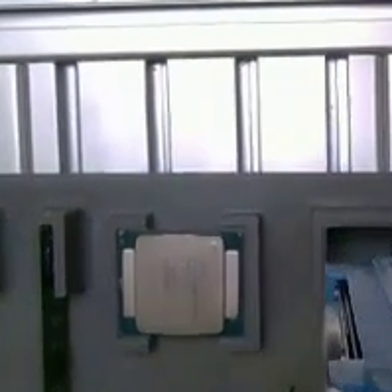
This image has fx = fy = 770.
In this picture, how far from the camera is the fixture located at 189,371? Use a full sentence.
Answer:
The depth at the fixture located at 189,371 is 34.2 cm.
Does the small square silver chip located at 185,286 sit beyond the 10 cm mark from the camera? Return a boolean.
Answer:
True
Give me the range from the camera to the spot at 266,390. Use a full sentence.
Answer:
In this image, the depth of the spot at 266,390 is roughly 33.7 cm.
